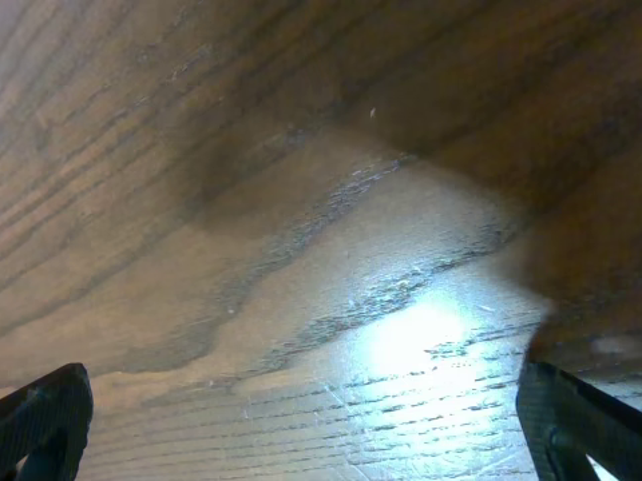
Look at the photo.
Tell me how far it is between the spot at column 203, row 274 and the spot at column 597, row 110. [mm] As the crow flies, the spot at column 203, row 274 to the spot at column 597, row 110 is 102 millimeters.
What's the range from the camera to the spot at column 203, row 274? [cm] The distance from the camera to the spot at column 203, row 274 is 12.7 centimeters.
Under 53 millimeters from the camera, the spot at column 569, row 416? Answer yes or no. no
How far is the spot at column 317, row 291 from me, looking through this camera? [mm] The spot at column 317, row 291 lies at roughly 114 millimeters from the camera.
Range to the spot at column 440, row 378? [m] Looking through the camera, the spot at column 440, row 378 is about 0.109 meters away.
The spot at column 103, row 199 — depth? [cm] The range from the camera to the spot at column 103, row 199 is 13.2 centimeters.
